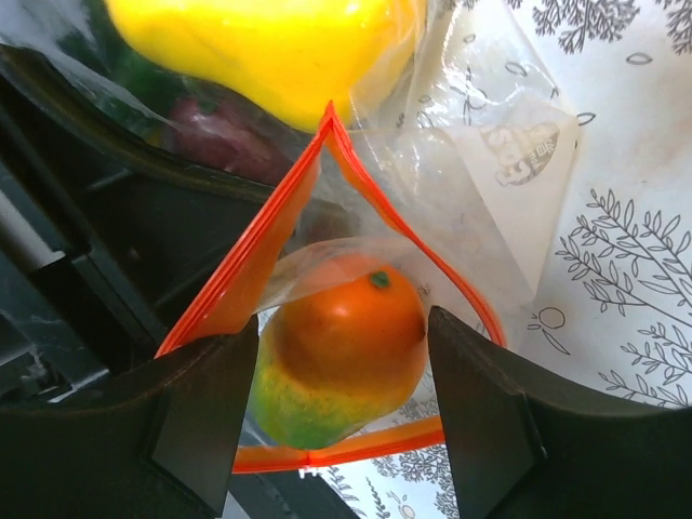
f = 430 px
**please estimate depth for pixel (474, 155)**
Maybe 5.9 inches.

**Work out how far pixel (454, 148) is from the camera's viewpoint.**
About 6.1 inches from the camera.

**Depth estimate for pixel (71, 251), please.**
4.4 inches.

**Please tell me the depth of pixel (121, 244) as seen from the camera.**
Estimated at 5.0 inches.

